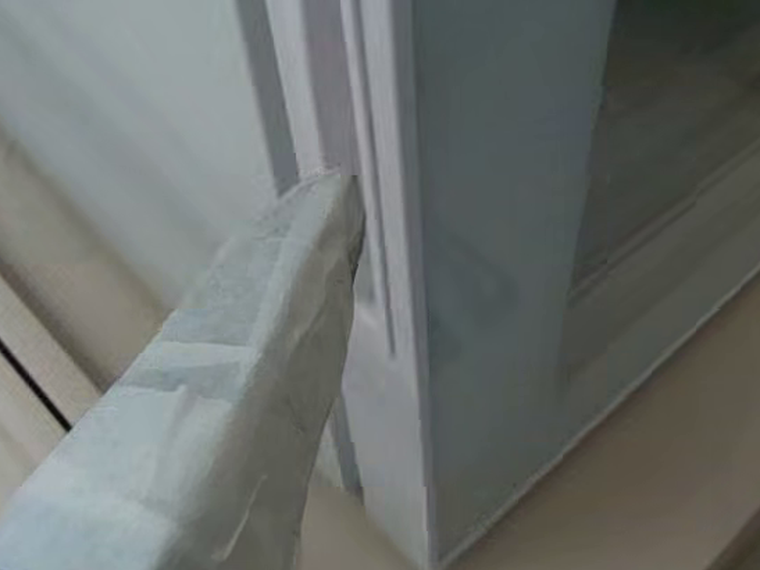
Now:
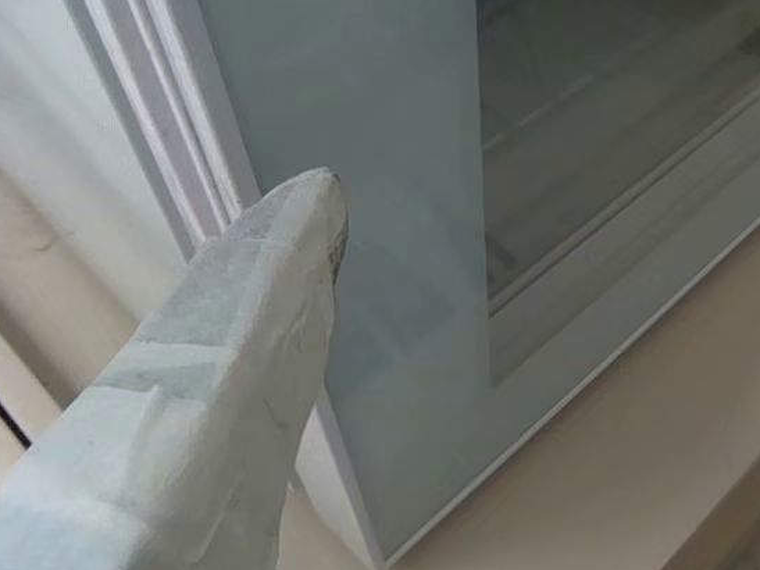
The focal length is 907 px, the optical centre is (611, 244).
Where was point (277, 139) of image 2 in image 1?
[443, 147]
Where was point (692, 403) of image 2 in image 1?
[726, 415]
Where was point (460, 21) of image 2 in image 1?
[597, 42]
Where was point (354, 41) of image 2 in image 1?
[518, 58]
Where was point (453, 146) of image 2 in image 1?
[570, 159]
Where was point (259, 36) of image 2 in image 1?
[449, 51]
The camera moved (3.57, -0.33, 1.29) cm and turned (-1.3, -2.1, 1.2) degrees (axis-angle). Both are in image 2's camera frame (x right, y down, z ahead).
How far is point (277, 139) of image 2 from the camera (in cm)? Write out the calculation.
Match in image 1: (443, 147)
Lens distortion: small
Corrected for the turn = (443, 147) rotated by (1.3, 2.1, -1.2) degrees = (475, 130)
Shift in x = 475 - 277 = 198 px
Pixels from centre = 475 - 611 = -136 px
Depth = (focal length * move right - pixels from centre * move ahead) / shift = (907 * 3.57 - (-136) * 1.29) / 198 = (3237.99 - (-175.44)) / 198 = 3413.43 / 198 = 17.2 cm
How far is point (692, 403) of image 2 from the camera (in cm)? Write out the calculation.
Match in image 1: (726, 415)
Lens distortion: small
Corrected for the turn = (726, 415) rotated by (1.3, 2.1, -1.2) degrees = (763, 392)
Shift in x = 763 - 692 = 71 px
Pixels from centre = 763 - 611 = 152 px
Depth = (focal length * move right - pixels from centre * move ahead) / shift = (907 * 3.57 - 152 * 1.29) / 71 = (3237.99 - 196.08) / 71 = 3041.91 / 71 = 42.8 cm
